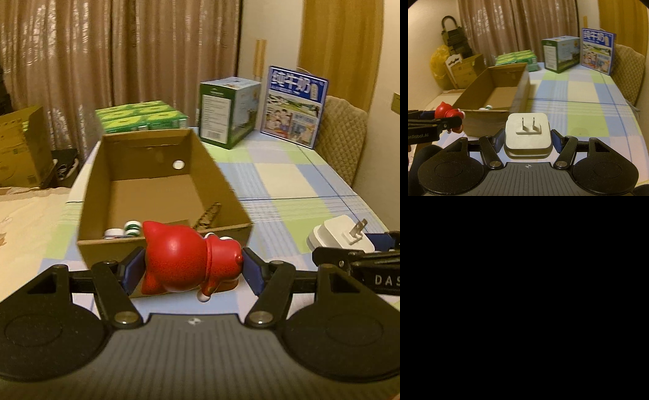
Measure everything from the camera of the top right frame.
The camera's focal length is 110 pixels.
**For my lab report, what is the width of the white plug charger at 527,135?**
Somewhere near 0.050 m.

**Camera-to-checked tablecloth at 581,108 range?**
The depth is 0.410 m.

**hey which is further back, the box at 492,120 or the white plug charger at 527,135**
The box is farther.

